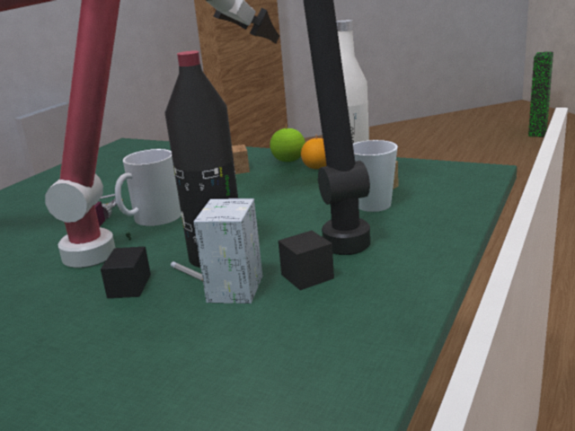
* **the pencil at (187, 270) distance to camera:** 92.1 centimeters
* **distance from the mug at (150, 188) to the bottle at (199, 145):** 25.1 centimeters
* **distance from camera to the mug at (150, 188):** 108.0 centimeters
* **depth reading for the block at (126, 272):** 86.1 centimeters
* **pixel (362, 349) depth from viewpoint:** 71.8 centimeters
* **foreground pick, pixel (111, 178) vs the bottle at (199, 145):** the bottle at (199, 145)
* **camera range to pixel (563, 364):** 161.4 centimeters
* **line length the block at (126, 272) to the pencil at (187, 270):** 9.5 centimeters
